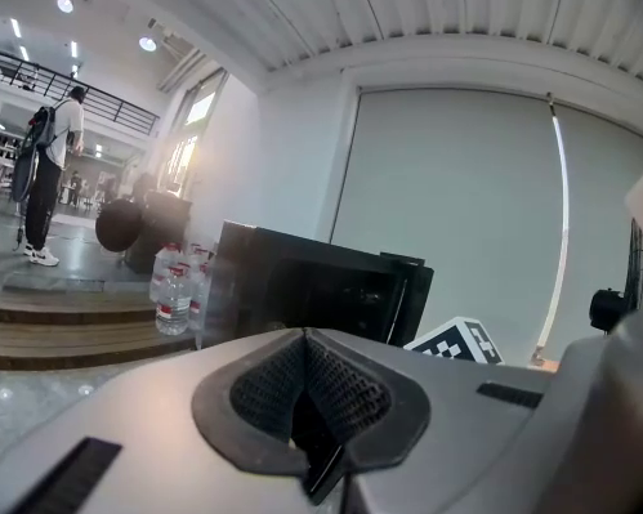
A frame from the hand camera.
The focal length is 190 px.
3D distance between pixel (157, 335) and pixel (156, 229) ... 117.0 cm
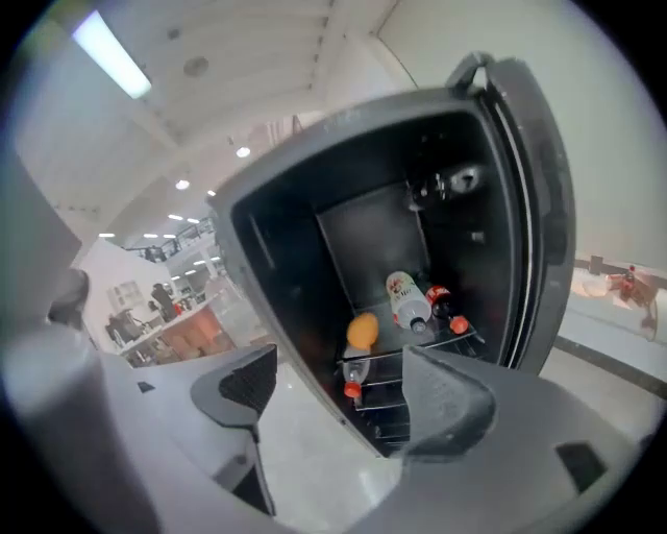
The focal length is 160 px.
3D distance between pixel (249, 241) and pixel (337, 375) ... 33.8 cm
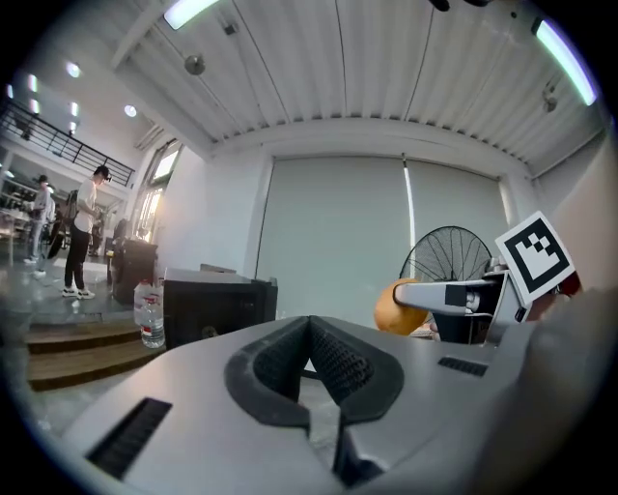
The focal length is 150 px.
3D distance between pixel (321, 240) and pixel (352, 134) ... 138.9 cm
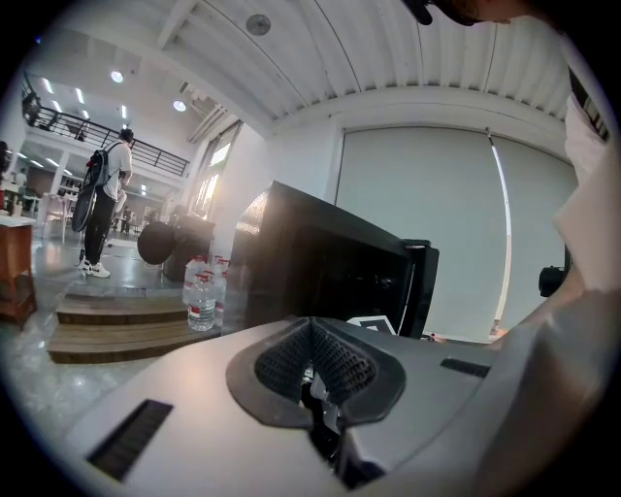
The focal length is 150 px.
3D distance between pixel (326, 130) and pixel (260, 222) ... 206.4 cm
